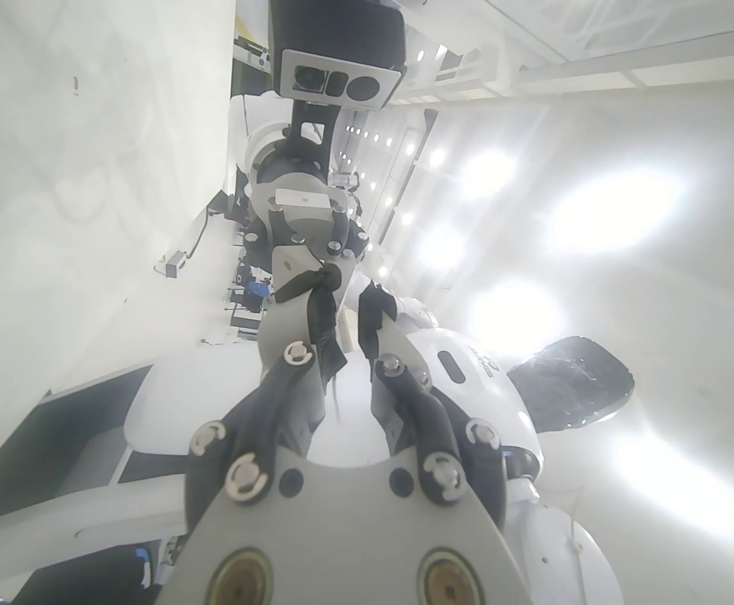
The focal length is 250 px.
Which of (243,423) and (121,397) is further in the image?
(121,397)

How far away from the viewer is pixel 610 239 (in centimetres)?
340.8

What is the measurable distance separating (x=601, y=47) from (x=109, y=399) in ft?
20.233

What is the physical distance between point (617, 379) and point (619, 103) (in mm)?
5047

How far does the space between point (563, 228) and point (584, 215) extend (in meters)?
0.269

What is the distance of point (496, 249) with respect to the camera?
453.2 cm

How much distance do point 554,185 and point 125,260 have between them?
17.195 feet

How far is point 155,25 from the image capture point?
0.267 metres

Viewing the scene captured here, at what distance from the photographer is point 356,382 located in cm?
41.4

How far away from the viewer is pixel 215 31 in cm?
43.0

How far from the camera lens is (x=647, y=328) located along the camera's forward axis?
120.34 inches

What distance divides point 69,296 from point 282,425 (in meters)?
0.265

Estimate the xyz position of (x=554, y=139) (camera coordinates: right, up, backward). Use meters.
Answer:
(3.129, 2.504, -3.977)

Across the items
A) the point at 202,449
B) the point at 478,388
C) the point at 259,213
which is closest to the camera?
the point at 202,449

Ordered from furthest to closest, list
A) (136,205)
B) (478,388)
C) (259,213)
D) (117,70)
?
(478,388)
(136,205)
(117,70)
(259,213)

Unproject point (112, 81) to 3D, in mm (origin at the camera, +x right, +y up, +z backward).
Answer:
(-207, 189, -221)

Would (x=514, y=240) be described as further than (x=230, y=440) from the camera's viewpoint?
Yes

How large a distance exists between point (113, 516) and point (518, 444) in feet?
1.780

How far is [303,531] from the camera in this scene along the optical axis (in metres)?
0.050

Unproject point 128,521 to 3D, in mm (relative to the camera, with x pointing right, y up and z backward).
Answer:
(-266, -261, -303)

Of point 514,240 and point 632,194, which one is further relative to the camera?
point 514,240

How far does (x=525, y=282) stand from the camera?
13.637 ft

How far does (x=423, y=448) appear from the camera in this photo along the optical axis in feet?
0.209
